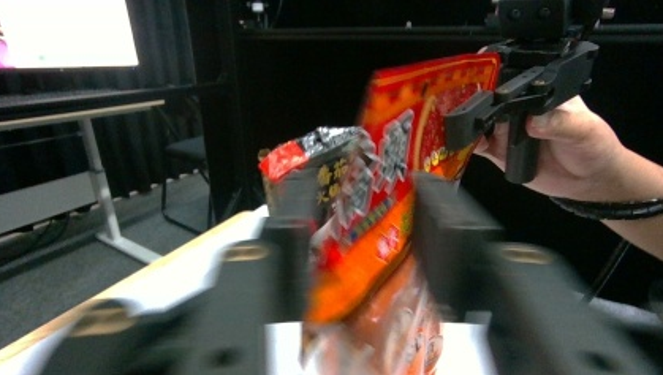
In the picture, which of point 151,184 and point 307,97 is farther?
point 151,184

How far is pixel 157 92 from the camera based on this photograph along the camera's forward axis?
123.0cm

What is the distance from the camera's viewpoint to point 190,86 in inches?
52.70

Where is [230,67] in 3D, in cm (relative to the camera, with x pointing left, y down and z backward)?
(41.2, -48.8, -139.3)

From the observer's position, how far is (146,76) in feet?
7.322

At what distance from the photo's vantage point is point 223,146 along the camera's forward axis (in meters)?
1.541

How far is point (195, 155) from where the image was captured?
5.667 ft

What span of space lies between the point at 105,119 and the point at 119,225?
0.672 meters

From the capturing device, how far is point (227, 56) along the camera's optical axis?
138.8 centimetres

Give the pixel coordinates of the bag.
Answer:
(375, 212)

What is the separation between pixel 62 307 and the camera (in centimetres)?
134.5

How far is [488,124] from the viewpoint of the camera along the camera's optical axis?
207 mm

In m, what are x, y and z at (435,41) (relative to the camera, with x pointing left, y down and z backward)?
(-0.309, -0.432, -1.017)

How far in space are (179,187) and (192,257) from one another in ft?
7.104

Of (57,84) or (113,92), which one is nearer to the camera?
(113,92)

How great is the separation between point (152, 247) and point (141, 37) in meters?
1.351

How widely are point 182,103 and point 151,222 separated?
0.781 meters

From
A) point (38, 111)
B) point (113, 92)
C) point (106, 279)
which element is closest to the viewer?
point (38, 111)
